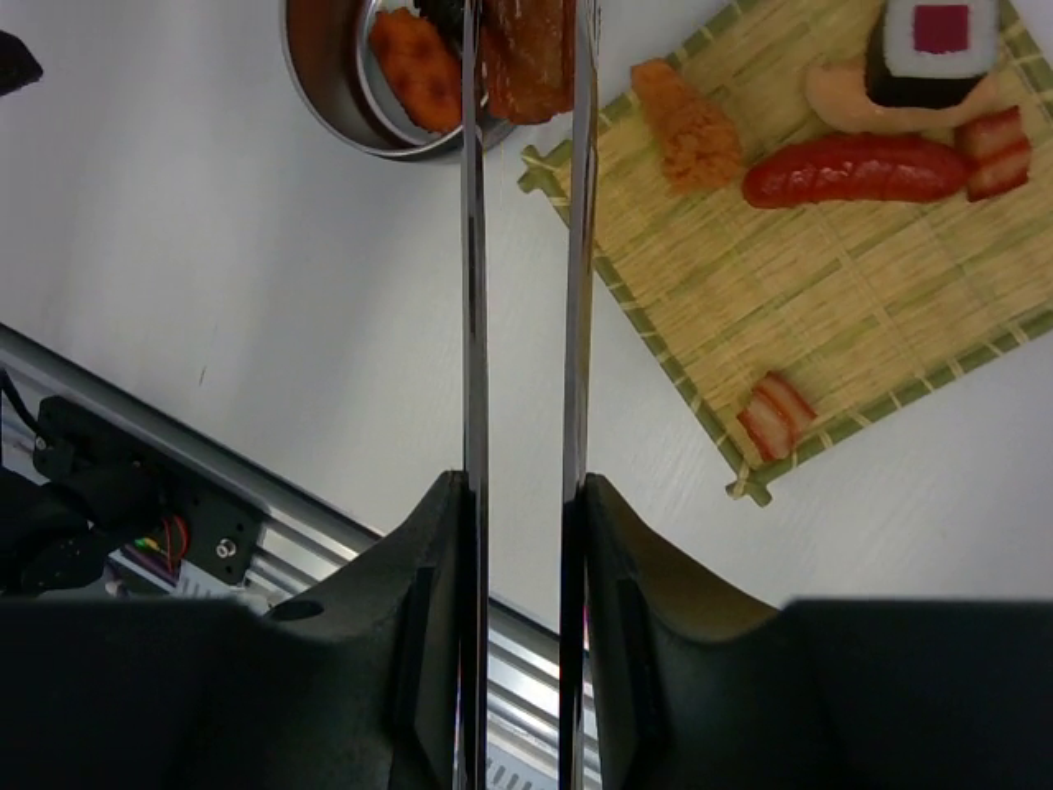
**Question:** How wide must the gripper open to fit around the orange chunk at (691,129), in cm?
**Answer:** ~3.5cm

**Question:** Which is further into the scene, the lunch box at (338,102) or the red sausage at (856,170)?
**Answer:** The lunch box

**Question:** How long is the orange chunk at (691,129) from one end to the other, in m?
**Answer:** ~0.064m

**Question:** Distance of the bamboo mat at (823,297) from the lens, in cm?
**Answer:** ~32.8cm

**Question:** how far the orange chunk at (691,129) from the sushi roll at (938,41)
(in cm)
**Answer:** ~10.1cm

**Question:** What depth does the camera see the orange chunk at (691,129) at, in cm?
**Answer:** ~29.3cm

